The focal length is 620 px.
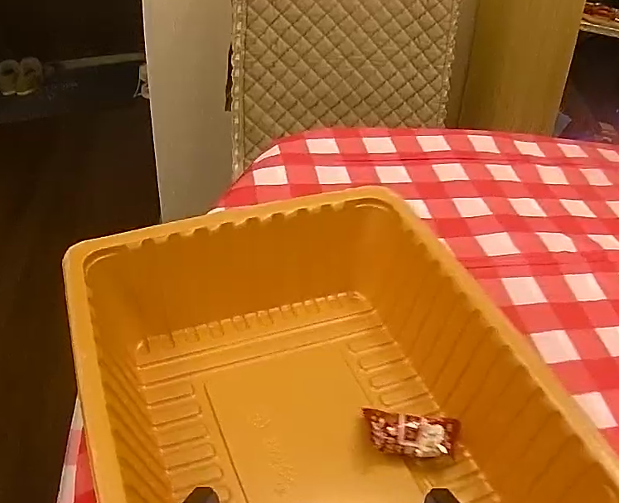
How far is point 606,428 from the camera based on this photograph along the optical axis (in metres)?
0.342

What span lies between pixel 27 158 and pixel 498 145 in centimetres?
194.9

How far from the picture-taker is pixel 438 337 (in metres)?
0.354

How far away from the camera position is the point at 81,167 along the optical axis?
2.045 metres

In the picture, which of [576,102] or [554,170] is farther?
[576,102]

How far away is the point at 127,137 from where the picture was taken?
222.2 centimetres

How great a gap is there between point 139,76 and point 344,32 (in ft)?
5.910

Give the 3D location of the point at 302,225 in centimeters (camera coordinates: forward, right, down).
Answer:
(39.7, -0.4, -1.7)

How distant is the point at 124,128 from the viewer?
228.0 cm

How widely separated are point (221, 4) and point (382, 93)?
1.337ft

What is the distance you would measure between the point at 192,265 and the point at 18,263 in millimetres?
1454

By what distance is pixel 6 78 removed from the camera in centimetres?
259.9

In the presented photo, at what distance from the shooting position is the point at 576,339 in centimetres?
40.3

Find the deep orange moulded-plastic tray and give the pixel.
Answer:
(140, 407)

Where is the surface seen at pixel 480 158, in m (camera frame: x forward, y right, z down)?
(0.599, 0.168, -0.096)

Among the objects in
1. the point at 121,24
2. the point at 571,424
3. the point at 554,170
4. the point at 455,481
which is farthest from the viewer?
the point at 121,24

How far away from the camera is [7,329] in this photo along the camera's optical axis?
141.9 centimetres
